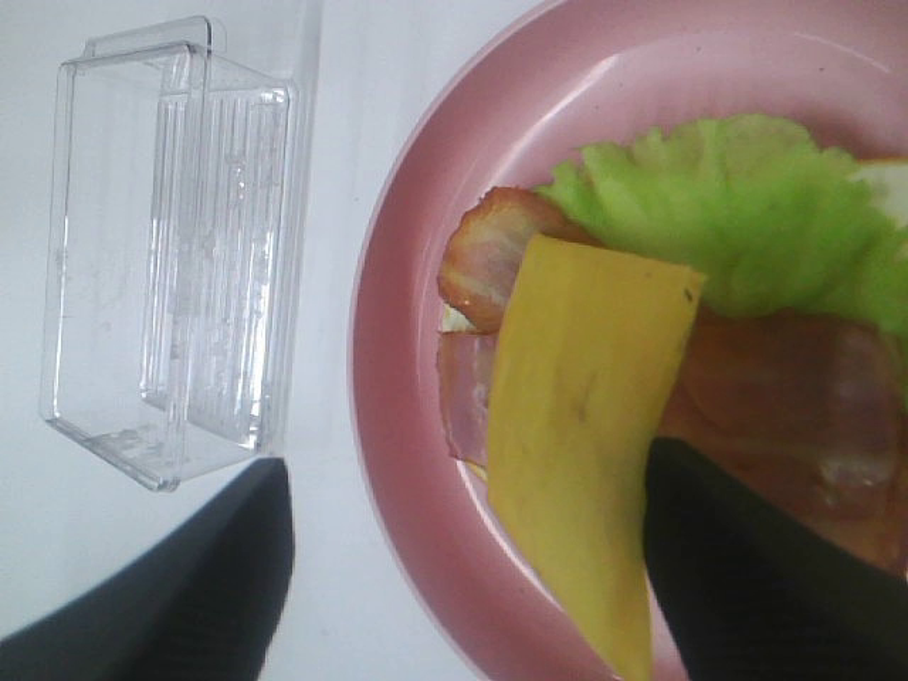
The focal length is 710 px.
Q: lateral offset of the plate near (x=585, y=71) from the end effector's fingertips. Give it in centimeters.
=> The side offset from the fingertips to the plate near (x=585, y=71) works out to 4.0 centimeters to the right.
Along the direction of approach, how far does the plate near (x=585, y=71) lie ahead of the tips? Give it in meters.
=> Looking down the gripper's axis, the fingertips are behind the plate near (x=585, y=71) by 0.114 meters.
